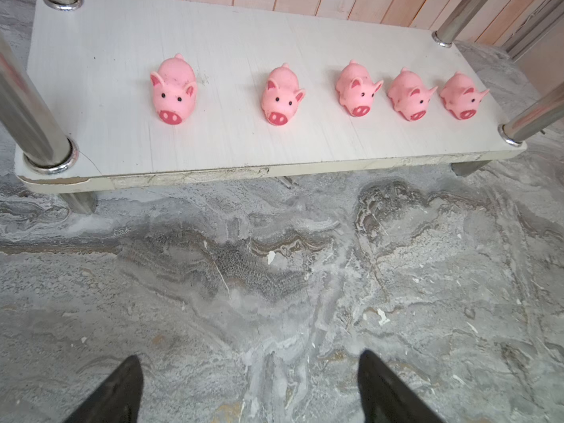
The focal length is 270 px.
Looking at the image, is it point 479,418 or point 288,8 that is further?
point 288,8

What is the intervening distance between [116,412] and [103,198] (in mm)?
198

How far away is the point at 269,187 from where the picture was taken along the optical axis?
0.282m

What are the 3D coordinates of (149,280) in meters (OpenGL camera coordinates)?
(-0.109, -0.053, -0.206)

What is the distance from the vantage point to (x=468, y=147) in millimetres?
306

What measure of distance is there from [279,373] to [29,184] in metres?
0.215

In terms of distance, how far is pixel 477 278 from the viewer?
1.054 ft

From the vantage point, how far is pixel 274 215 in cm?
26.9

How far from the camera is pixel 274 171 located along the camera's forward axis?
22.1 cm

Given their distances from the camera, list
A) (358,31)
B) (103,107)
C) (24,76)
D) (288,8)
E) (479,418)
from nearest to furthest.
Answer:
1. (24,76)
2. (103,107)
3. (479,418)
4. (358,31)
5. (288,8)

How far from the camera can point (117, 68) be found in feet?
0.666

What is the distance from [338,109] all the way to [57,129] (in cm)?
22.8

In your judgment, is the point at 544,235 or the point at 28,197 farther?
the point at 544,235

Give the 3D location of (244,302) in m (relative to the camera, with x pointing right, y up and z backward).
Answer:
(-0.033, -0.073, -0.225)

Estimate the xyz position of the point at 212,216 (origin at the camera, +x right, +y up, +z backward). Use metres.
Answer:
(-0.067, -0.004, -0.247)

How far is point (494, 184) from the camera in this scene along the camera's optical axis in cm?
40.4

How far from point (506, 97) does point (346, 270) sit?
0.484m

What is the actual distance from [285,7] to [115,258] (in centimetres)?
44.3

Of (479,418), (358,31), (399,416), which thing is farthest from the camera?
(358,31)

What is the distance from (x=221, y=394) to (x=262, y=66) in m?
0.267

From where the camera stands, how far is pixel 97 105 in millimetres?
184

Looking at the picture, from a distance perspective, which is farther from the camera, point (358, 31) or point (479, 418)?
point (358, 31)

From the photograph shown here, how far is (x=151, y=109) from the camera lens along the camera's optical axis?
7.78 inches
